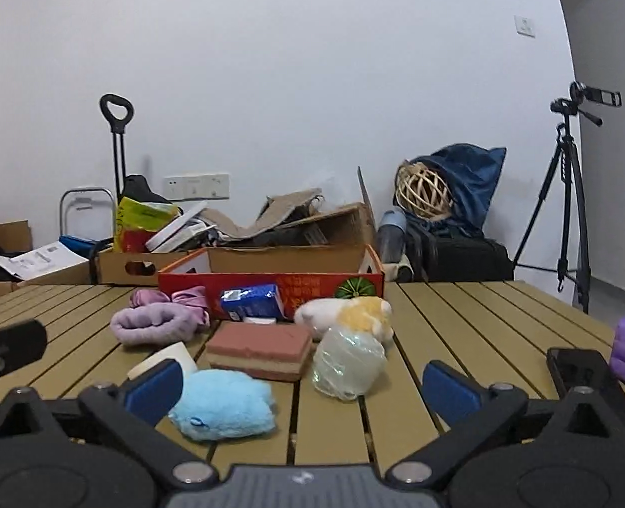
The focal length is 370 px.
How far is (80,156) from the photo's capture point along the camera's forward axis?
4.201ft

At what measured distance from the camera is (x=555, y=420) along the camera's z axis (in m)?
0.063

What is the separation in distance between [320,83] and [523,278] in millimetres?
1041

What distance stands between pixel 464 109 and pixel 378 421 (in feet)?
4.079

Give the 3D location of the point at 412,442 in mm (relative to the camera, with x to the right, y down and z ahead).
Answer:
(77, 142, 252)

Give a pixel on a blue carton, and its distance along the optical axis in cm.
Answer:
(250, 302), 47.1 cm

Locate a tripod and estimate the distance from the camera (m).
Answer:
(567, 195), 0.968 m

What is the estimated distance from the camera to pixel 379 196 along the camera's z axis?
1.274 m

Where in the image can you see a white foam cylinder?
[175, 357]

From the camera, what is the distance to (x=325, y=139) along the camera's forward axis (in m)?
1.249

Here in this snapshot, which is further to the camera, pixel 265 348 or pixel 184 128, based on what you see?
pixel 184 128

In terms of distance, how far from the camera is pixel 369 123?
1.233m

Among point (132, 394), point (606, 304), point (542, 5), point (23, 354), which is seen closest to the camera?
point (132, 394)

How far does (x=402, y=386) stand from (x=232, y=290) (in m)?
0.276

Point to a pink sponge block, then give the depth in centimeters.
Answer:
(260, 347), 36.3 centimeters

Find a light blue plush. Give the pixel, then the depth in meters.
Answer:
[225,405], 0.254 meters

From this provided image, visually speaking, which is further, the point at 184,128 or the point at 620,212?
the point at 620,212

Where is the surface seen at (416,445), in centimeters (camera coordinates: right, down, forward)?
(8.0, 14.3, 24.8)

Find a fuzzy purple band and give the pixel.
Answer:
(153, 322)

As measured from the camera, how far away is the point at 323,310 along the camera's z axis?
43.9 cm

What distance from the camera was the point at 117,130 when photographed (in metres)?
1.021

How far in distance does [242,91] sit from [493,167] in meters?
0.885

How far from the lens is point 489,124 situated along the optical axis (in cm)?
120.8
